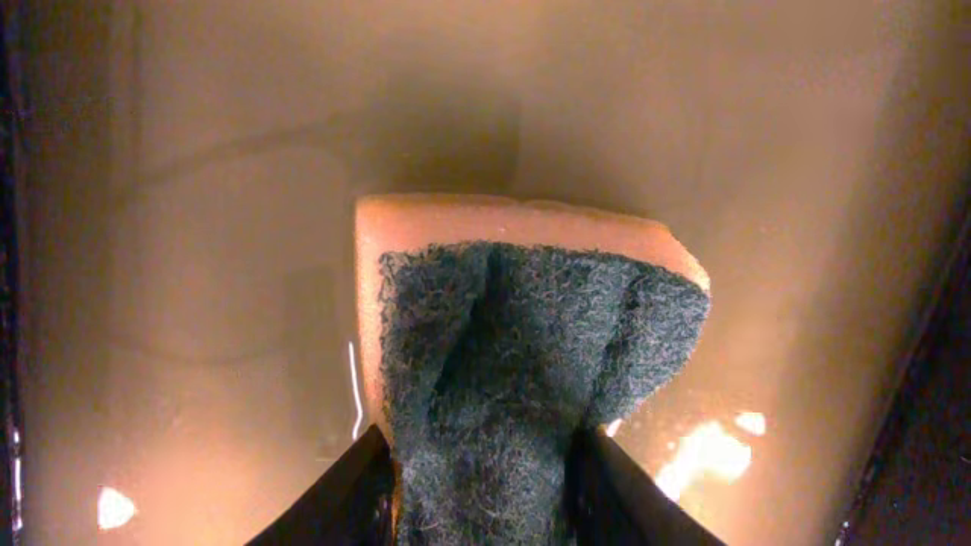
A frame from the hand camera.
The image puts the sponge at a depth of 78 mm.
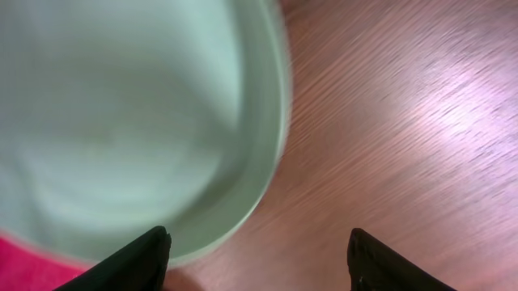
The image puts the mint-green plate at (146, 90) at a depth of 126 mm.
